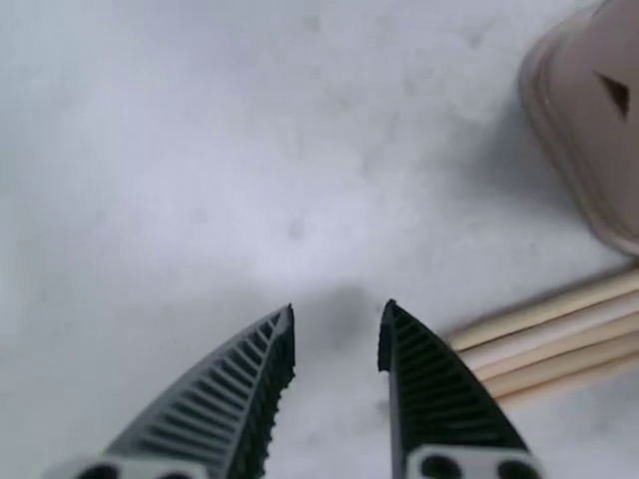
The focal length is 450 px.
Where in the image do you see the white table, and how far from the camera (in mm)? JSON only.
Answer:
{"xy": [200, 151], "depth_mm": 131}

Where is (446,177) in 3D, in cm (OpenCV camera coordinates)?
(3.7, -1.8, 13.0)

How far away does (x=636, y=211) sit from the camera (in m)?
0.121

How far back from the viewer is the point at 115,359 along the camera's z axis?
0.134 metres

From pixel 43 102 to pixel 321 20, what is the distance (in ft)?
0.277

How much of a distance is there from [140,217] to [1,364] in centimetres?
6.2

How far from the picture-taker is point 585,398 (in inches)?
5.16

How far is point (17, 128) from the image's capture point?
0.133 metres

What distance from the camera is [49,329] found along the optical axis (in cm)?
13.4

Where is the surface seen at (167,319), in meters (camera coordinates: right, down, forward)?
(-0.045, 0.024, 0.133)

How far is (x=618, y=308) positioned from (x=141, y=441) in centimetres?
12.7

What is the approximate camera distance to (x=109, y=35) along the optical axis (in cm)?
13.1

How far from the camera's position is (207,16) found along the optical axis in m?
0.130

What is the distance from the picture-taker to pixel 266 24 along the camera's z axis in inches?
5.10

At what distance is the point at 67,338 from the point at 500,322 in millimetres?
127
